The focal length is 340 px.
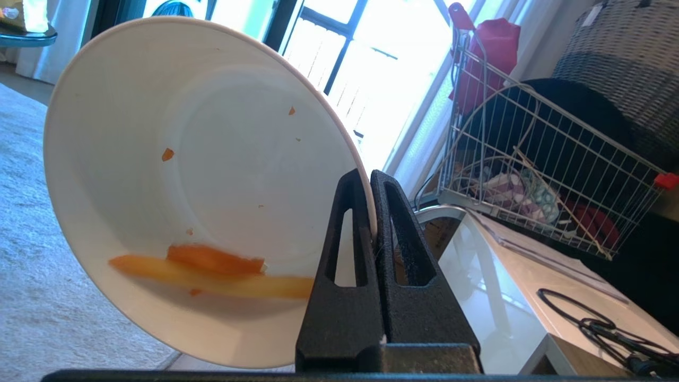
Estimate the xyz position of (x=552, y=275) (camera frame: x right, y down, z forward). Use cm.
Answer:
(41.3, 16.2, 66.5)

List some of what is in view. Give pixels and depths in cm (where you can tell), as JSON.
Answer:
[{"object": "scraps", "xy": [212, 268], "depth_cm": 15.7}, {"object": "wire cart", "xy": [547, 169]}]

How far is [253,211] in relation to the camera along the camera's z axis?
0.502 feet

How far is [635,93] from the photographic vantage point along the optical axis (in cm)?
81.7

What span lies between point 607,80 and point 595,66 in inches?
2.13

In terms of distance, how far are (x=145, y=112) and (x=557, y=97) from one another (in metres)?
0.951

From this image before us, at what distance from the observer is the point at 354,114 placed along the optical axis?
189.7cm

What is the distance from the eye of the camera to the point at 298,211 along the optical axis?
148 millimetres

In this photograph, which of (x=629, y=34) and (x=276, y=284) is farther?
(x=629, y=34)

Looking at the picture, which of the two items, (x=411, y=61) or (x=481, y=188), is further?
(x=411, y=61)

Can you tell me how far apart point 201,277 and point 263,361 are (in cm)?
4.8

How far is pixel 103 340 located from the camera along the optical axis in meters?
0.606

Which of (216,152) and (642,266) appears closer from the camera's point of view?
(216,152)

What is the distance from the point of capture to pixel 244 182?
0.493 ft

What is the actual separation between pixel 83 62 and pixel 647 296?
1133mm

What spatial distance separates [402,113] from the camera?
1.618 m

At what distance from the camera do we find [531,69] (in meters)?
1.216

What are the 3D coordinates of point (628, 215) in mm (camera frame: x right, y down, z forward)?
(710, 58, 839)
